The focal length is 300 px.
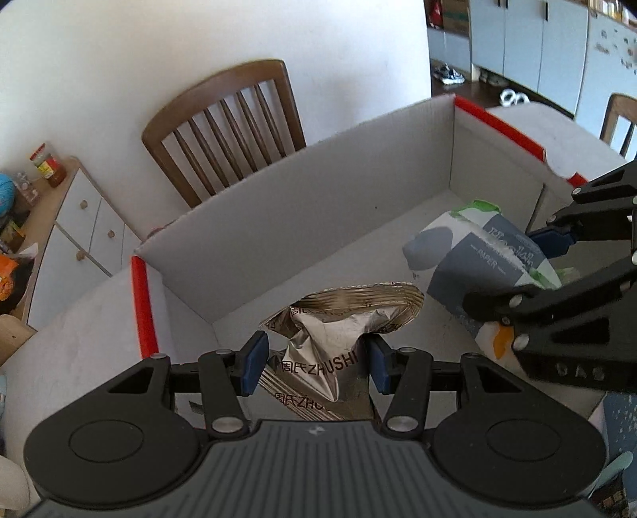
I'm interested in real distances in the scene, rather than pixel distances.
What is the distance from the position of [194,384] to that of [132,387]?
24mm

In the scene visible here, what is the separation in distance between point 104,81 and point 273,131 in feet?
1.810

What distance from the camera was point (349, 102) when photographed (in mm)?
935

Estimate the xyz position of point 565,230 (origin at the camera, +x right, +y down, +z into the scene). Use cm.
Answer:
(13.1, -1.8, 11.4)

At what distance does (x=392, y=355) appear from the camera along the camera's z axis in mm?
108

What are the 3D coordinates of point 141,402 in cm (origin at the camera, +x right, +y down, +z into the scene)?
(-4.4, 3.4, 6.0)

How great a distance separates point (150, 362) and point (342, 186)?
0.175 meters

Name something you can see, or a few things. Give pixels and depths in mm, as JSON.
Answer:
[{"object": "tissue pack", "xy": [477, 258], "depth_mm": 144}, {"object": "open red box", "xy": [141, 303], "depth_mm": 147}, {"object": "wooden chair", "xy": [227, 124], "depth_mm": 787}, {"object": "crumpled silver snack bag", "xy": [338, 334], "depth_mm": 132}]

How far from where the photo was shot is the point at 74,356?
26.9 cm

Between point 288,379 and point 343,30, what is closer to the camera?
point 288,379

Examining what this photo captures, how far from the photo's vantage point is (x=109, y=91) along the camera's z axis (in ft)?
1.886

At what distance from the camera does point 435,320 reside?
208mm

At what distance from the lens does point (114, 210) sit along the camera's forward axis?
83.6cm

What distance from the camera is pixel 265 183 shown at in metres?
0.185

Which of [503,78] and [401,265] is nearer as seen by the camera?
[401,265]

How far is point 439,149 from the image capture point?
231 mm

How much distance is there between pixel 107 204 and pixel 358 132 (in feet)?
2.988

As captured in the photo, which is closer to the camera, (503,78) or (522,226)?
(522,226)
